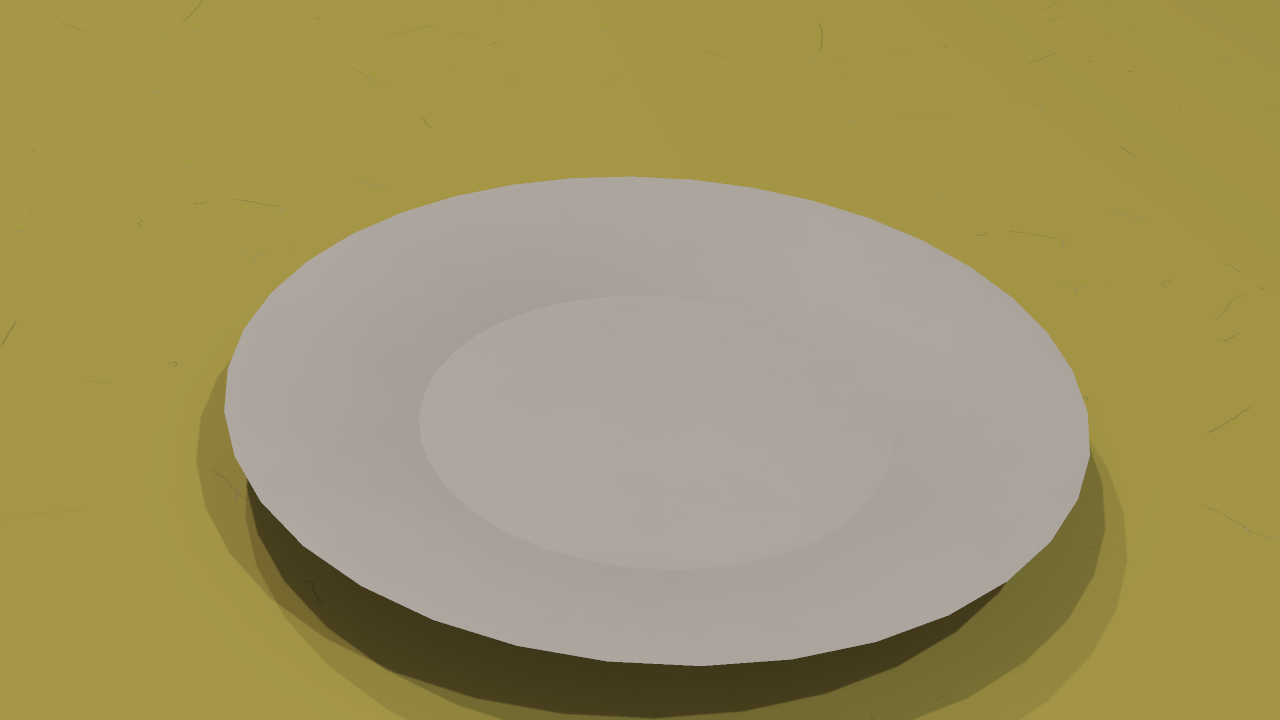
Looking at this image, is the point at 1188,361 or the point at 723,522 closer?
the point at 723,522

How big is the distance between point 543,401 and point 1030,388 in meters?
0.101

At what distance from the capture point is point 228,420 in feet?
1.054

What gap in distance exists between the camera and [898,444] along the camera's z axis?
13.57 inches

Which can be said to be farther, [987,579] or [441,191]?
[441,191]

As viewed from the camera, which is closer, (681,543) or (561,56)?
(681,543)

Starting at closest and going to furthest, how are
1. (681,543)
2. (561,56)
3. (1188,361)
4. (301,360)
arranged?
(681,543), (301,360), (1188,361), (561,56)

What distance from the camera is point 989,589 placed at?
0.291 metres

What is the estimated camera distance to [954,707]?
0.288 meters

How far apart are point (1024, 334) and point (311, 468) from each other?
0.154 metres

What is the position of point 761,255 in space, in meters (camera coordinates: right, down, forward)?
(0.029, -0.025, 0.396)

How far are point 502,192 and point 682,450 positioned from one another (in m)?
0.097

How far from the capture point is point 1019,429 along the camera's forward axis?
336mm

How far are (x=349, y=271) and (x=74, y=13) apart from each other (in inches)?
8.20

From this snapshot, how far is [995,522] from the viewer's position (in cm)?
31.0

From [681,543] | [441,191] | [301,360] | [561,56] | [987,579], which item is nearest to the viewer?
[987,579]

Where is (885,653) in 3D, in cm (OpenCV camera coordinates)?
(4.4, 5.2, 29.9)

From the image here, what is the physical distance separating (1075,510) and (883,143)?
0.547 feet

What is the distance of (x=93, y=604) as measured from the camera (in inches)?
11.79

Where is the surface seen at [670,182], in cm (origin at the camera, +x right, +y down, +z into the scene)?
(0.7, -4.4, 41.4)

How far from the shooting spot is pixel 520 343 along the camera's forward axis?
371 mm

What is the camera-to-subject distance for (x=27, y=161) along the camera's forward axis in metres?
0.440

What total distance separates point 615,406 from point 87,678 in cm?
12.0
